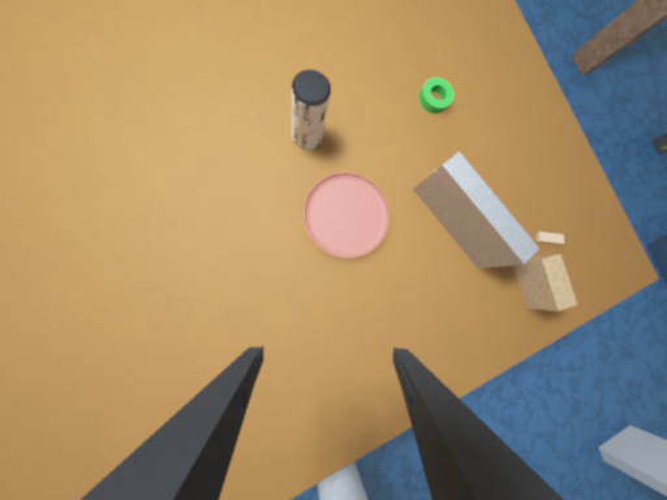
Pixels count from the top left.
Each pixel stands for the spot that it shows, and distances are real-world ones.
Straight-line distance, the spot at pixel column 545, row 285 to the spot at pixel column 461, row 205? Around 20.7 centimeters.
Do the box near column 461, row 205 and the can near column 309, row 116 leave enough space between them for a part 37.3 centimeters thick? No.
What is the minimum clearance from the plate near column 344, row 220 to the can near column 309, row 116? Around 5.8 centimeters.
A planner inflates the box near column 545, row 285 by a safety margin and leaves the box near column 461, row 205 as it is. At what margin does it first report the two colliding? Around 4.6 centimeters.
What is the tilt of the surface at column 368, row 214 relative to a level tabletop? Around 0 deg.
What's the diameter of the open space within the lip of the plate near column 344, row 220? Around 14.8 centimeters.
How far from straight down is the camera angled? Around 11 deg.
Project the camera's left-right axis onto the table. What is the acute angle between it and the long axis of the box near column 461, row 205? Around 50 deg.
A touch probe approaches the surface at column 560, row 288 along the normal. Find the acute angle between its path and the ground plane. Around 90 deg.
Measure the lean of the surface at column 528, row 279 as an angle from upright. Around 0 deg.
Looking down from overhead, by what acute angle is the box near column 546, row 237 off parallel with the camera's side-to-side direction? Around 5 deg.
